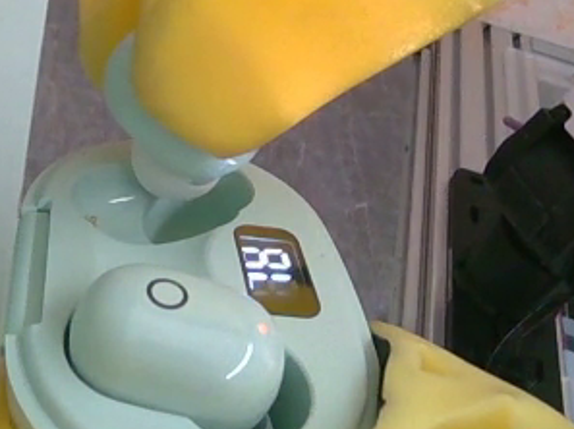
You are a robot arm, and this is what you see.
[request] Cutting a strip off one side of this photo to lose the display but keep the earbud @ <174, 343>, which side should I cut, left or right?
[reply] Right.
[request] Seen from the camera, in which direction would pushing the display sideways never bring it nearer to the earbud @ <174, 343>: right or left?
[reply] Right.
